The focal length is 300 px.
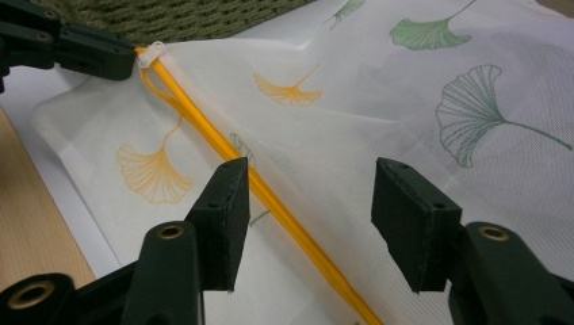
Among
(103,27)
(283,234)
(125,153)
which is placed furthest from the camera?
(103,27)

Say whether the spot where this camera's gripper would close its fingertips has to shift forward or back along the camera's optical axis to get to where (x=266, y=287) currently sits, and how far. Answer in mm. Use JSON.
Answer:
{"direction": "forward", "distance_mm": 46}

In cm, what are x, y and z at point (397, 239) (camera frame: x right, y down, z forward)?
(3.0, 2.1, 7.9)

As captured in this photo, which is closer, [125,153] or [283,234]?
[283,234]

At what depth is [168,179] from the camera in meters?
0.183

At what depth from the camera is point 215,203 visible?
73mm

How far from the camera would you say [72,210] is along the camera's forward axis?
7.45 inches

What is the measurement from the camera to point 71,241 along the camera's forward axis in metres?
0.179

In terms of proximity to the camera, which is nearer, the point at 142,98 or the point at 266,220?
the point at 266,220

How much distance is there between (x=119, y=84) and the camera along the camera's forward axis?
0.688 feet

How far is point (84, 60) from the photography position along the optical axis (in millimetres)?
180

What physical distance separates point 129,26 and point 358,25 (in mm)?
191

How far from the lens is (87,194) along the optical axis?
0.191 meters

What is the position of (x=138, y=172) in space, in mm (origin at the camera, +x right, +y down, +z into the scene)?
(-94, 7, 186)

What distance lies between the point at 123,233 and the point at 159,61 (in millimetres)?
111

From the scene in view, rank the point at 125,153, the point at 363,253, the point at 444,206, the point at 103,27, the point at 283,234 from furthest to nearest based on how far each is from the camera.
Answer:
the point at 103,27 → the point at 125,153 → the point at 283,234 → the point at 363,253 → the point at 444,206

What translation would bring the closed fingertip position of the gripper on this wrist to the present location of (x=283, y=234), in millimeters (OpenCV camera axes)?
(-10, 35, 57)

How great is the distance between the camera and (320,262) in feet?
0.516

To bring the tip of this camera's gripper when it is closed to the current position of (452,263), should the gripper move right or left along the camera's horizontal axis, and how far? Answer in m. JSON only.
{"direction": "right", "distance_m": 0.029}

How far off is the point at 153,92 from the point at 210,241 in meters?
0.163

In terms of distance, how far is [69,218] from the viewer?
18.6 centimetres

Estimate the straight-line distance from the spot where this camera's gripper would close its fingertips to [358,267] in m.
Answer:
0.065

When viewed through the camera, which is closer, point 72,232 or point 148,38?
point 72,232

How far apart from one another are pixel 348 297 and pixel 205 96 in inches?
5.79

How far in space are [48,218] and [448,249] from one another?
0.228 meters

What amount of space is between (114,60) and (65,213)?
0.340 ft

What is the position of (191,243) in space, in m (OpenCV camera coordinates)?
(-0.020, 0.017, 0.063)
